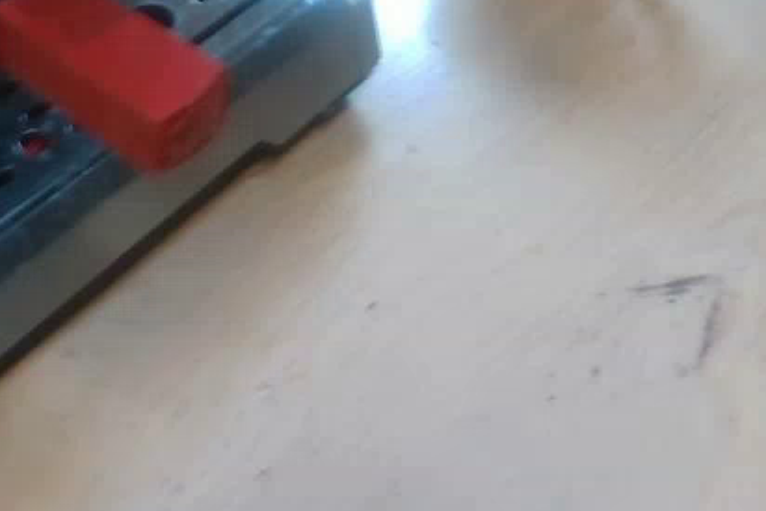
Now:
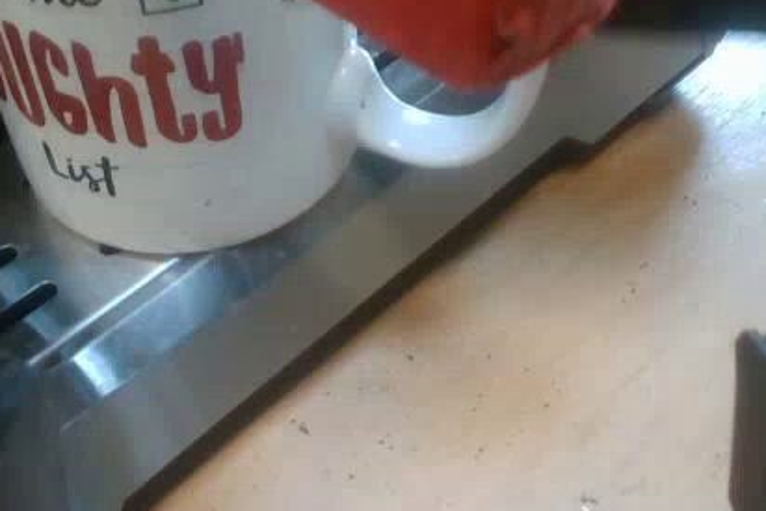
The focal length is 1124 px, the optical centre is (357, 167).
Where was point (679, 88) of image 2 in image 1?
[350, 98]
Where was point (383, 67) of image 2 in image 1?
hidden
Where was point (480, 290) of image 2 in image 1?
[201, 249]
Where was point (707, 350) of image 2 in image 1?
[351, 286]
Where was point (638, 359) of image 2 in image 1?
[306, 293]
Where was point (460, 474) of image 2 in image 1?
[182, 374]
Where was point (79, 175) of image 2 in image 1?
moved
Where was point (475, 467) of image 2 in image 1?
[193, 369]
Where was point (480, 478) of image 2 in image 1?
[196, 376]
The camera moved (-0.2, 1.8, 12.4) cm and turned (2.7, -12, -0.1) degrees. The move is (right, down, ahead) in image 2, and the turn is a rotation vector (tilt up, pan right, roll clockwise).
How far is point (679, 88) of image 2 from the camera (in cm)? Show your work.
Match in image 1: (350, 98)
Lens distortion: small
Corrected for the turn = (350, 98) rotated by (-2.7, 12, 0.1) degrees = (589, 151)
Parallax in x = 589 - 679 = -90 px
Pixels from centre = 589 - 357 = 232 px
Depth = (focal length * move right - pixels from centre * move ahead) / parallax = (1124 * (-0.2) - 232 * 12.4) / (-90) = (-224.8 - 2876.8) / (-90) = -3101.6 / (-90) = 34.5 cm
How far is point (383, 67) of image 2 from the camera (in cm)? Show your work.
Match in image 1: hidden, so can't triangulate
Estimated depth: about 28.3 cm
